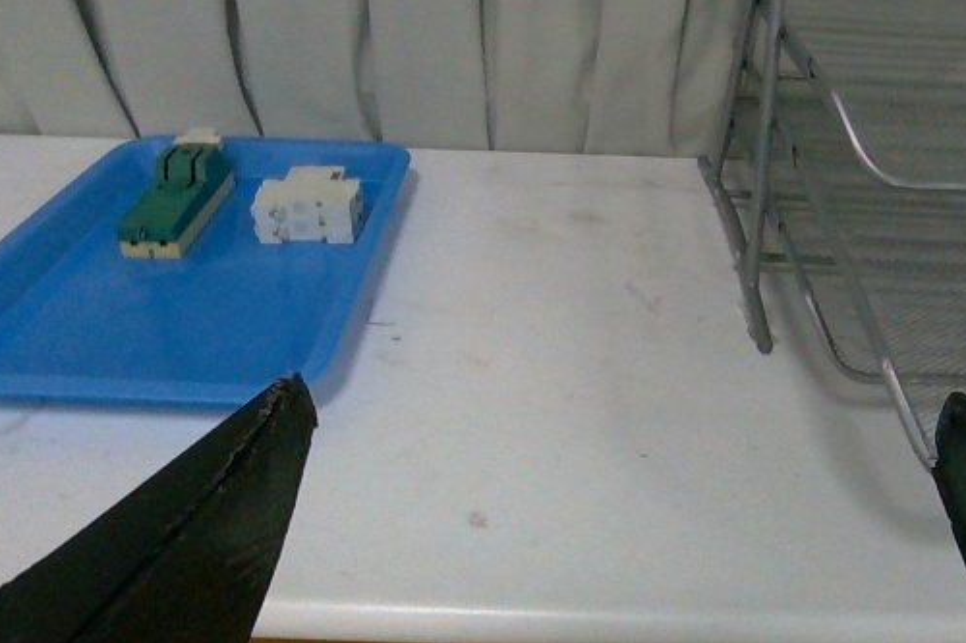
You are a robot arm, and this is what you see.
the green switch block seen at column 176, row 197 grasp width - 0.06 m
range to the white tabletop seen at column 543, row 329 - 0.52 m
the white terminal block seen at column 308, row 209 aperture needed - 0.08 m
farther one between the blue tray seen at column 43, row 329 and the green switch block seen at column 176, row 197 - the green switch block
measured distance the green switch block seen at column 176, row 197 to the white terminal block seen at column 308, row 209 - 0.11 m
